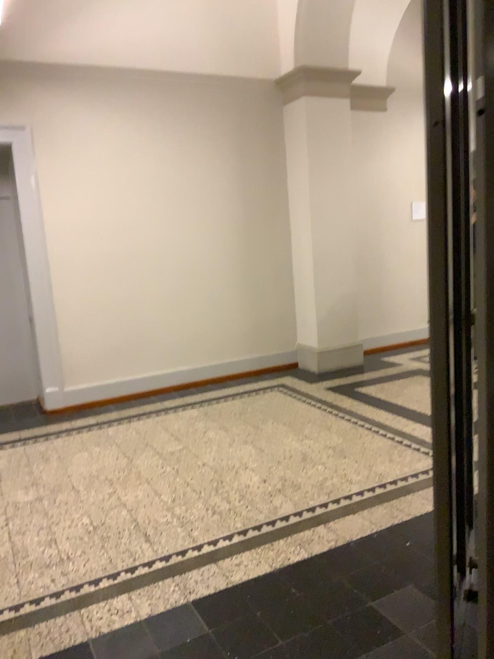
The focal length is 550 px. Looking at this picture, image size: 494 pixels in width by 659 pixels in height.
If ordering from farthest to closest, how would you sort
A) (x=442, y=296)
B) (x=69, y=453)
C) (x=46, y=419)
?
(x=46, y=419) → (x=69, y=453) → (x=442, y=296)

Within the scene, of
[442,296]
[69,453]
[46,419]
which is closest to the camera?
[442,296]

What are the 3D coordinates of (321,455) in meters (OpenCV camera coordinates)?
(0.49, 0.87, 3.57)

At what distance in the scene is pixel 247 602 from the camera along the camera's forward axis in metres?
2.15

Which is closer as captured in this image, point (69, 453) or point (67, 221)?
point (69, 453)

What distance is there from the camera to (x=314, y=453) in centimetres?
362

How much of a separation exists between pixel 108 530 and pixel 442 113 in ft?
7.95

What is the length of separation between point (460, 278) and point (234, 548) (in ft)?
5.22

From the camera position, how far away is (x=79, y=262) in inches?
196

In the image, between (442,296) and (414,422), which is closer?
(442,296)

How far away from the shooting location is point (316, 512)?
2.84 m

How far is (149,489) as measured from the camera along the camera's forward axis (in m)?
3.24

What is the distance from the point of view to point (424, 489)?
9.94 feet

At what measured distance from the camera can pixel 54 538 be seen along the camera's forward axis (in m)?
2.76

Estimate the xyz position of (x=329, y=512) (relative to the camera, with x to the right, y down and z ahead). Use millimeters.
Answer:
(431, 982, 2834)

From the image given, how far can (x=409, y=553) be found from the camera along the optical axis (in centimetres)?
242

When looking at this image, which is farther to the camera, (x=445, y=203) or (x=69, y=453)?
(x=69, y=453)

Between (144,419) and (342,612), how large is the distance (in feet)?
9.14

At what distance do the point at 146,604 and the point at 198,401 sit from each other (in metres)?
2.80

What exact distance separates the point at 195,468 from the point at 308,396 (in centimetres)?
165

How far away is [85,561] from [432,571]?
1.54 m

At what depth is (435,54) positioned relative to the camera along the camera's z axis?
1475mm

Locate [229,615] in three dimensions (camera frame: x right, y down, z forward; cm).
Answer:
(-6, 111, 208)
